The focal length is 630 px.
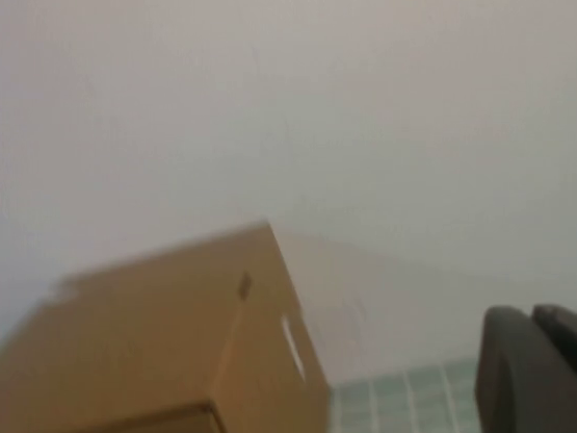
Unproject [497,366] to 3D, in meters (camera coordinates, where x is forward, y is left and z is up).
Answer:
(0.092, -0.031, -0.022)

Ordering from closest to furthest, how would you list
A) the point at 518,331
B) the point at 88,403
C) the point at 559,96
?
the point at 518,331
the point at 88,403
the point at 559,96

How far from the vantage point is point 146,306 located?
0.645 metres

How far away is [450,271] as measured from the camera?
75.9cm

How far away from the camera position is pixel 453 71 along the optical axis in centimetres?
66.4

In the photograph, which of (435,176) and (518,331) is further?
(435,176)

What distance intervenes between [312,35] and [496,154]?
0.782 feet

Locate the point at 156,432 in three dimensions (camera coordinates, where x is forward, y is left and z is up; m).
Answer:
(0.458, 0.097, -0.158)

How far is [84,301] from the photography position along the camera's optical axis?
2.363 ft

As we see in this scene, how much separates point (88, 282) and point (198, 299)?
8.83 inches

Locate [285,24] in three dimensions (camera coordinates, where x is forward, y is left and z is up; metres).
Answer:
(0.655, 0.003, 0.198)

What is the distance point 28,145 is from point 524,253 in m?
0.588

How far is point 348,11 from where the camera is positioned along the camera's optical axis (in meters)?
0.648

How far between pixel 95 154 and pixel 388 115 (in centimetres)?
33.3

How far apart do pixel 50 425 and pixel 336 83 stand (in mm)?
428

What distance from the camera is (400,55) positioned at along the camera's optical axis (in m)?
0.661

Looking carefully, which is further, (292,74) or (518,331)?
(292,74)

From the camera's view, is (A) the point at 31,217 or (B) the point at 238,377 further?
(A) the point at 31,217

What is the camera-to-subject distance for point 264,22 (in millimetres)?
655

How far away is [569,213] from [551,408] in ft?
2.305

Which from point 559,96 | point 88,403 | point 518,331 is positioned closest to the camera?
point 518,331

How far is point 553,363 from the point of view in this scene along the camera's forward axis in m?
0.091

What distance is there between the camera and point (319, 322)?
0.797m
